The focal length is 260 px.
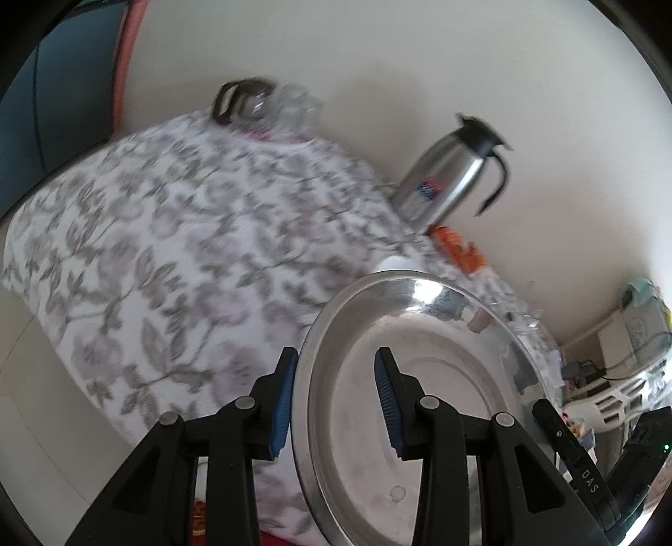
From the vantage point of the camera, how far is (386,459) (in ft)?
0.442

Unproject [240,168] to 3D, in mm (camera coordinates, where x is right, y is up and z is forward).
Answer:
(-168, 213, 399)

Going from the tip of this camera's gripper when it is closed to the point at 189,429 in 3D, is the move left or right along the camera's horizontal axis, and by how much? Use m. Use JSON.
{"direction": "left", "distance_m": 0.048}

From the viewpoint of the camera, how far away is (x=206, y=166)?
14.49 inches

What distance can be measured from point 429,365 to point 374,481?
0.094 meters

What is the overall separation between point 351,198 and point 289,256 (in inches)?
8.45

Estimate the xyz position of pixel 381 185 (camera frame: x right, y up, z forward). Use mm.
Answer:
(111, 245, 571)

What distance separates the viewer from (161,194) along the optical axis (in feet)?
0.988

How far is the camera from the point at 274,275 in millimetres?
320

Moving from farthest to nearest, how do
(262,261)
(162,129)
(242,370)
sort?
1. (162,129)
2. (262,261)
3. (242,370)

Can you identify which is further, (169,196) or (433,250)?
(433,250)

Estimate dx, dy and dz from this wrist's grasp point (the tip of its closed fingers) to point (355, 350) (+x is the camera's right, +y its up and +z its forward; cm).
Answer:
(1.3, -0.4, 2.8)

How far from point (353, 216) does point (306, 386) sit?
0.391 m

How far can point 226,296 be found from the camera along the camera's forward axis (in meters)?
0.278

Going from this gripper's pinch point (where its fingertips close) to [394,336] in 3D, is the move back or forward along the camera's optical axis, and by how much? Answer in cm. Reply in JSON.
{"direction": "forward", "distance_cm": 4.8}

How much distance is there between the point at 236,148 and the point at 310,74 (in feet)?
1.044

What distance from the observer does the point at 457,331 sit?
0.655ft

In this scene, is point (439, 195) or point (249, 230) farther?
point (439, 195)

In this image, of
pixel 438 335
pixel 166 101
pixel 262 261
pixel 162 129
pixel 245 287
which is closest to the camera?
pixel 438 335

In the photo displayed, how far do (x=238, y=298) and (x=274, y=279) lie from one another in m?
0.055

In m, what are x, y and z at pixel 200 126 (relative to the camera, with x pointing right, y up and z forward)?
(-0.293, 0.354, 0.422)

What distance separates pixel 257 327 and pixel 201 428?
0.698ft

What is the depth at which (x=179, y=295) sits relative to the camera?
0.826 feet

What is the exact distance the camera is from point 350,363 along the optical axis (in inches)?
6.03

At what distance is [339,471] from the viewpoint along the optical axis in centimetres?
11.4

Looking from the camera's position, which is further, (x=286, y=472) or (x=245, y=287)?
(x=245, y=287)

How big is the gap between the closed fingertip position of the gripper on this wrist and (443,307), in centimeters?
11.2
